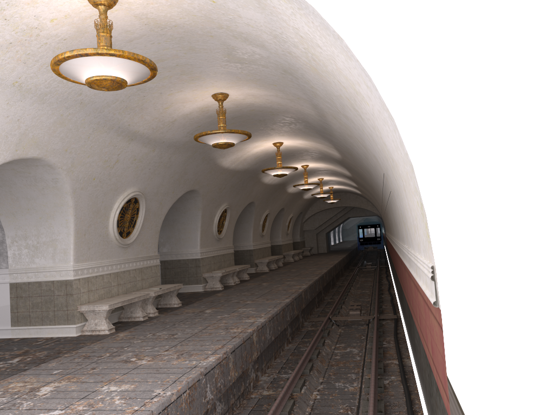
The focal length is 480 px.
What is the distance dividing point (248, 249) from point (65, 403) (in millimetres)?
15420

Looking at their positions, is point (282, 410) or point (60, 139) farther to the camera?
point (60, 139)

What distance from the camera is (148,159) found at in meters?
9.68

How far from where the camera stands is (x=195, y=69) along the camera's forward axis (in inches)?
279

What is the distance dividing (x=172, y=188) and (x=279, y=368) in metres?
5.00

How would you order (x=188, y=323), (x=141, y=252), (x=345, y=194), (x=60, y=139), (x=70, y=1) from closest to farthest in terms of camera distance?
(x=70, y=1), (x=60, y=139), (x=188, y=323), (x=141, y=252), (x=345, y=194)

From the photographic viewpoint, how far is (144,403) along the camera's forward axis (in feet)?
14.8

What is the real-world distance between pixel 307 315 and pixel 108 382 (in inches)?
360

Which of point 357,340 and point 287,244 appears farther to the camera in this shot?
point 287,244

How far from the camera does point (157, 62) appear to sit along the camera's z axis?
664 cm

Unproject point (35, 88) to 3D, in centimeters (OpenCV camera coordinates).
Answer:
(-301, -148, 599)

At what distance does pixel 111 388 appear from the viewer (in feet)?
16.6

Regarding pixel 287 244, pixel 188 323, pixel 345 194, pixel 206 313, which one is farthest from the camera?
pixel 345 194

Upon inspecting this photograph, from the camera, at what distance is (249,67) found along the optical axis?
674cm

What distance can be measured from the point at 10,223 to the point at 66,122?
2.76 m

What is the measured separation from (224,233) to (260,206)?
4.12m

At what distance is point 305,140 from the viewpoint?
12457mm

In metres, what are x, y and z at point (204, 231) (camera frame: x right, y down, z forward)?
(-2.19, 0.71, 14.57)

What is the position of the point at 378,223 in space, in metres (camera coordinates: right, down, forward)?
(8.64, 1.41, 40.88)

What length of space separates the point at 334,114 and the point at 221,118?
2.19 m

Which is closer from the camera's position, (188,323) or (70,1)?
(70,1)

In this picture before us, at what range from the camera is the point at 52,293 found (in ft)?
27.5

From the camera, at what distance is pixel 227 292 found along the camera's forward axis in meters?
13.3
